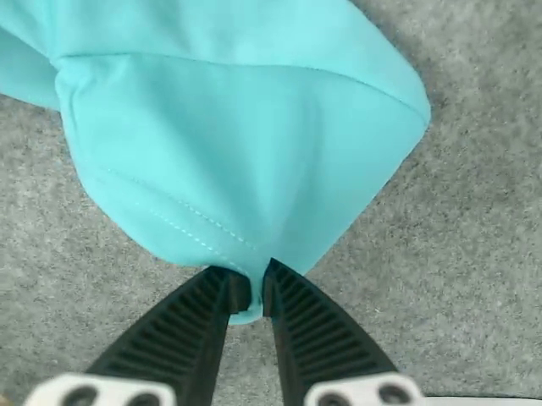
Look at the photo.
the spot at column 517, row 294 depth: 25.4 centimetres
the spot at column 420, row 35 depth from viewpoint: 19.3 centimetres
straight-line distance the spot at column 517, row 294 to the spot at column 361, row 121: 17.3 centimetres
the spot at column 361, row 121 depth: 17.6 centimetres
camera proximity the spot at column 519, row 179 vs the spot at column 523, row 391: the spot at column 519, row 179
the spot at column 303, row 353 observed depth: 8.9 centimetres
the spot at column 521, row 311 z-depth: 25.9 centimetres
